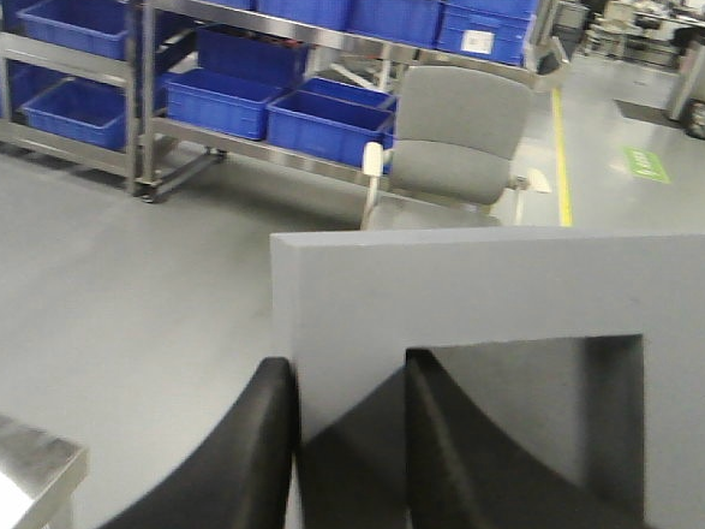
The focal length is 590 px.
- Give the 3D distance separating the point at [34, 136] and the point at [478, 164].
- 1.99m
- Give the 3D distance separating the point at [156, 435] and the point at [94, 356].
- 0.36m
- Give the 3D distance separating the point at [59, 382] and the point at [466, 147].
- 1.44m
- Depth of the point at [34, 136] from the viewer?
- 2.66m
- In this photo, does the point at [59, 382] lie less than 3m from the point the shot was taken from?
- Yep
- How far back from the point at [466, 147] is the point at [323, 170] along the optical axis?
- 0.32m
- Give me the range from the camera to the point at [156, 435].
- 1.51m
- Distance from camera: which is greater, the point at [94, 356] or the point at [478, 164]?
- The point at [478, 164]
